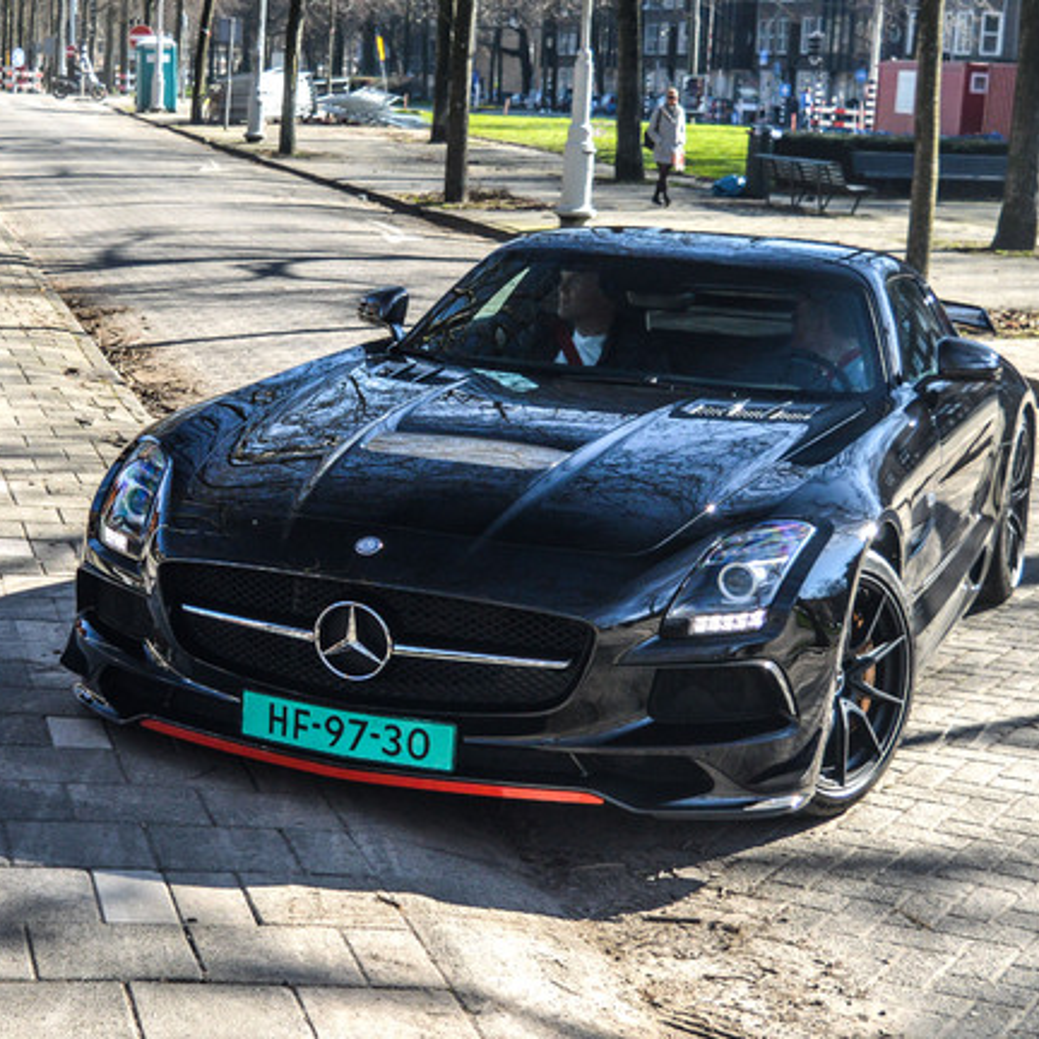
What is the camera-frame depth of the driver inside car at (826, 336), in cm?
595.7
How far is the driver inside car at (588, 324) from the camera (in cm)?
614.8
